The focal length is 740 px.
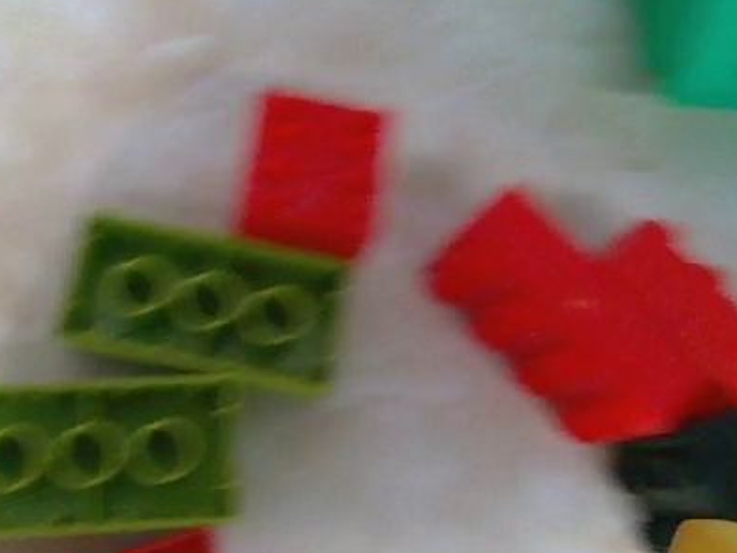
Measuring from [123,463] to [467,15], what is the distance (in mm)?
166

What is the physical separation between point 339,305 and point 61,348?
7.0 centimetres

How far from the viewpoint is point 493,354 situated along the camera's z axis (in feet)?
0.66

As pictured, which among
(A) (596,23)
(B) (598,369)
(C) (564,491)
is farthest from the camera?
(A) (596,23)

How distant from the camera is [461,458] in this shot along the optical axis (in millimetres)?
190

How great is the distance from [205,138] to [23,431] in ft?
0.30

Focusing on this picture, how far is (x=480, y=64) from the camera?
0.23 meters

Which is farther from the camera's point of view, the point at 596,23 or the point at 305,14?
the point at 596,23

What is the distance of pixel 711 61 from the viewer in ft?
0.65

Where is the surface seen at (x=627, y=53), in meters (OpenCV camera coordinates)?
(0.080, -0.070, 0.241)

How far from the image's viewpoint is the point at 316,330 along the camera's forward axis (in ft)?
0.56

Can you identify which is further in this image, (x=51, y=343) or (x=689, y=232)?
(x=689, y=232)

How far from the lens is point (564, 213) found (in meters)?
0.22

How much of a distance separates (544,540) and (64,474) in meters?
0.12

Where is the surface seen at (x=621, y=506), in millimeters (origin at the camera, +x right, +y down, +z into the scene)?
(64, 59, 196)

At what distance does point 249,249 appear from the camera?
17.1cm

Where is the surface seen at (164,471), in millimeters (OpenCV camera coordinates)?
(-44, 42, 155)

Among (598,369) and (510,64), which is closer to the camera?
(598,369)

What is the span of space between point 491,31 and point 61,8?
0.13 metres

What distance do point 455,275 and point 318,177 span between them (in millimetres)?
44

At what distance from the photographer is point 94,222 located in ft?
0.54

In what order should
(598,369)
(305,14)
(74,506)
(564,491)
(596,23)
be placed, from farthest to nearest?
(596,23) → (305,14) → (564,491) → (598,369) → (74,506)

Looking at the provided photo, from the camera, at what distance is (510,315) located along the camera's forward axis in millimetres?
179
